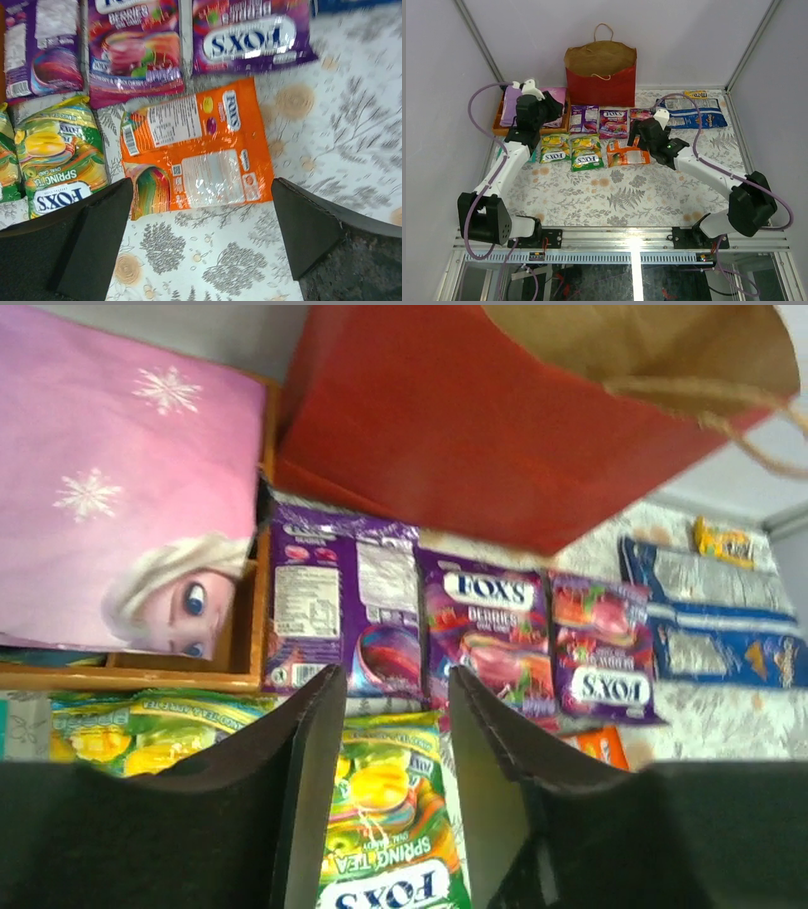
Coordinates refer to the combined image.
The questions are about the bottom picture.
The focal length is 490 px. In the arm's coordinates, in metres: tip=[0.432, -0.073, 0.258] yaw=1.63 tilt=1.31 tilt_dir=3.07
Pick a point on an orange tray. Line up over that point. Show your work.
Orange tray: pixel (140, 678)
Where the gripper would land: (262, 756)
Offset right in the image ≈ -0.081 m
Offset up in the image ≈ 0.040 m
Image right, in the arm's axes = (cos(yaw), sin(yaw)) = (cos(1.63), sin(1.63)) = (-0.059, 0.998)
Image up, in the arm's axes = (-sin(yaw), cos(yaw)) = (-0.998, -0.059)
Move = offset right × image right + offset up × image up = -0.081 × (-0.059, 0.998) + 0.040 × (-0.998, -0.059) = (-0.035, -0.083) m
New position = tip + move = (0.432, -0.073) + (-0.035, -0.083) = (0.397, -0.156) m
Length of the move = √((-0.035)² + (-0.083)²) = 0.090 m
Already lined up (within 0.02 m)? 0.090 ≥ 0.02, so no
